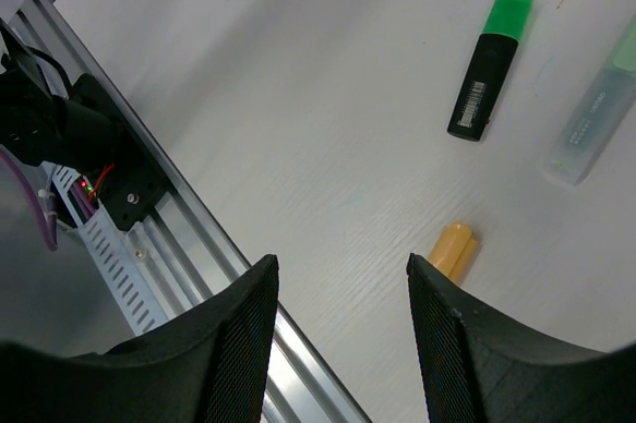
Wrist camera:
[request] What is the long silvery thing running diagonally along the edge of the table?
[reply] A metal rail
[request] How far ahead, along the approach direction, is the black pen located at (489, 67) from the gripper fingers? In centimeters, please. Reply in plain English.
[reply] 18 cm.
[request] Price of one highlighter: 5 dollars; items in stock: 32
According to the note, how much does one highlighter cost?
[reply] One highlighter costs 5 dollars.
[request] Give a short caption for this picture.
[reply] A robot gripper hovers over a table with a few small stationery-like items.
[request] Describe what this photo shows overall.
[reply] A black two-fingered gripper reaches over a pale tabletop with a few small items on it, including a black marker with a green cap, a translucent tube and an orange object. A metal rail runs along the left side, with black equipment and cables beyond it.
